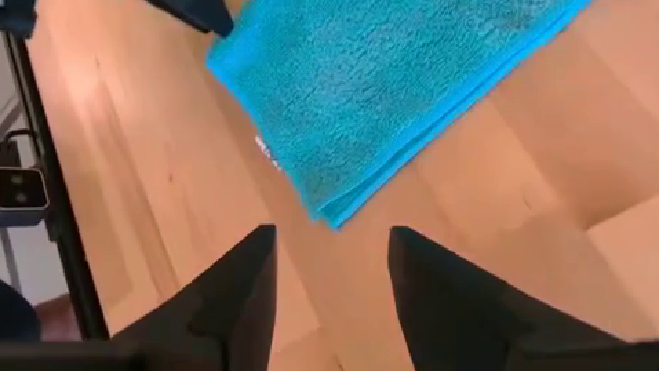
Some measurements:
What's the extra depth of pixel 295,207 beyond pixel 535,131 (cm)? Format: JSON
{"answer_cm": 6.0}
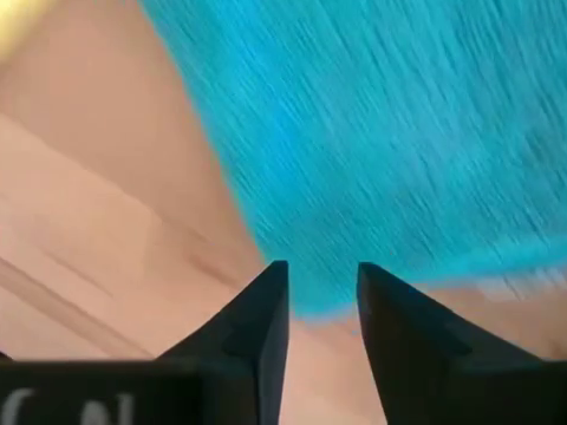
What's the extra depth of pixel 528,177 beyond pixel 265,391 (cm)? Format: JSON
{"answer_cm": 7.0}
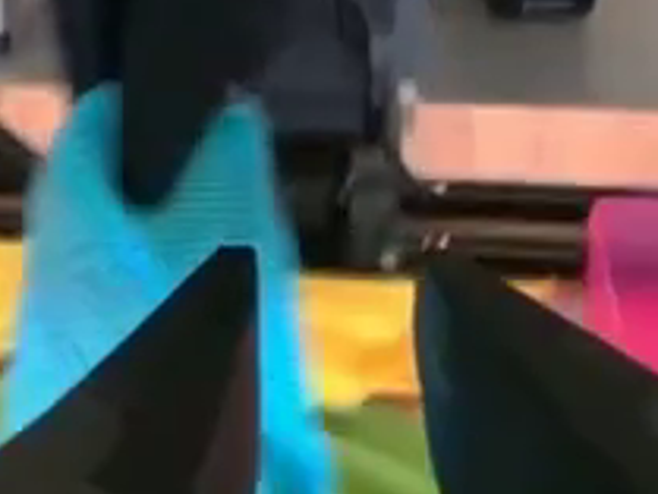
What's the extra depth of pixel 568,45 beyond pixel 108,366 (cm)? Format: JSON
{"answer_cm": 243.3}
